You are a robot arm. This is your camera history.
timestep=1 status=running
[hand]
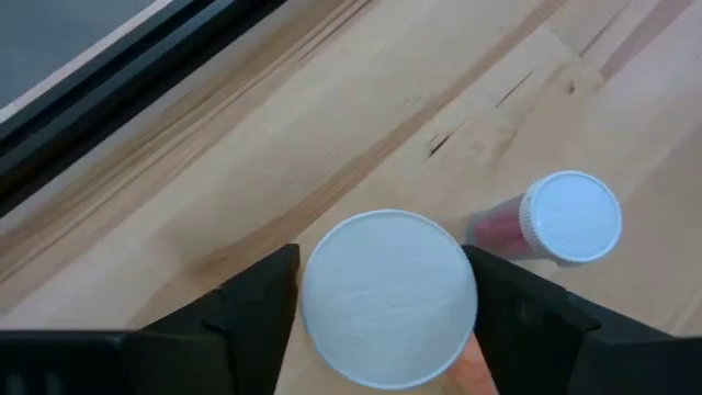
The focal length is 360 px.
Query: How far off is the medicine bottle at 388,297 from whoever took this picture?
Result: 3.5 inches.
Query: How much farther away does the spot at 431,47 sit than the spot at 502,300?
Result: 3.8 inches.
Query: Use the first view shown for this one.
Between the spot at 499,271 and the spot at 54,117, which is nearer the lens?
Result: The spot at 499,271.
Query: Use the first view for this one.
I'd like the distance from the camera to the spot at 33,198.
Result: 6.3 inches.
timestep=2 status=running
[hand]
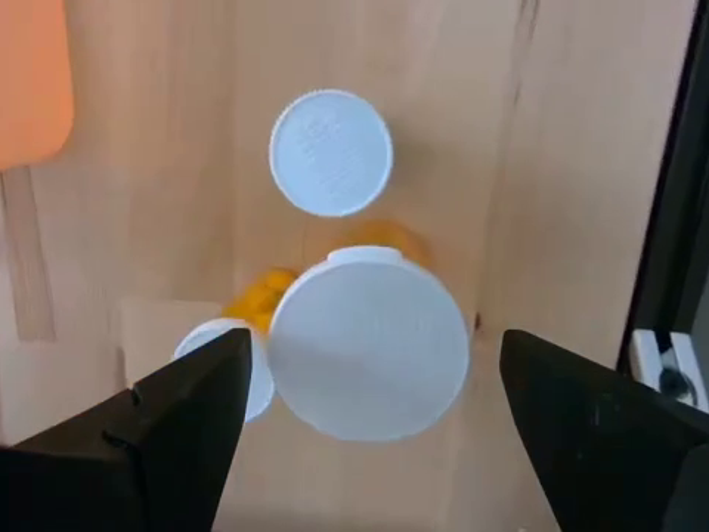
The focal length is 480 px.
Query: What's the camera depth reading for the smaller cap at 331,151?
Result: 4.0 inches.
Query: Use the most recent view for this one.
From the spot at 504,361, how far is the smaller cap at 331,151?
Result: 2.4 inches.
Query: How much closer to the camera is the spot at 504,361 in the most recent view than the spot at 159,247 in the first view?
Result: 2.0 inches.
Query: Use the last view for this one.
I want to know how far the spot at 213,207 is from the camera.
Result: 6.7 inches.
